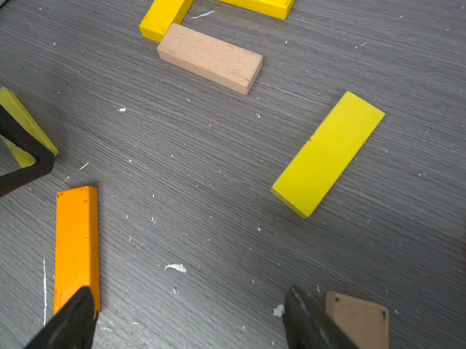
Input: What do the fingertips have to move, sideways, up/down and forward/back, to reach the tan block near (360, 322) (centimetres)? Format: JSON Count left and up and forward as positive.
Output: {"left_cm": -9.4, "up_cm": -6.5, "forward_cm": 3.3}
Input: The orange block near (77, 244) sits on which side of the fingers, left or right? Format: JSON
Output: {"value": "left"}
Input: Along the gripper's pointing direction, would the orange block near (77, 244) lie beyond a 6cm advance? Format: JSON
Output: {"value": true}
